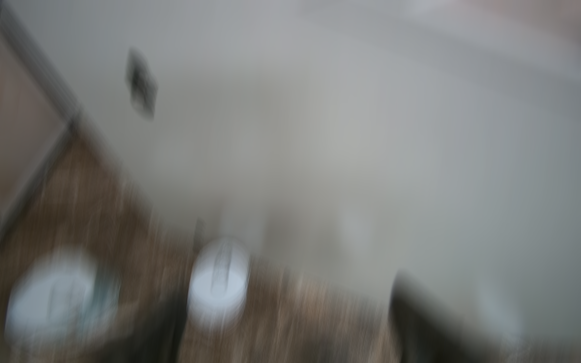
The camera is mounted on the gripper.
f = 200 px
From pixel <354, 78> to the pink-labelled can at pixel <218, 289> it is twenty-seven centimetres.
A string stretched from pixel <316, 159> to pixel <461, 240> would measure twelve centimetres.
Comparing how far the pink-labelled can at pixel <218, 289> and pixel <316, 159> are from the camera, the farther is the pink-labelled can at pixel <218, 289>.
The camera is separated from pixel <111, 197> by thirty-six centimetres.
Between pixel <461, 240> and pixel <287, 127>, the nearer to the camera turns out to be pixel <287, 127>.
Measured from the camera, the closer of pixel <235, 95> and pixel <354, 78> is pixel <354, 78>.
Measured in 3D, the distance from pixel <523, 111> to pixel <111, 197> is forty-nine centimetres.
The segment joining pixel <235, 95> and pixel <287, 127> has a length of three centimetres.
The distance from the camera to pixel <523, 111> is eight centimetres.
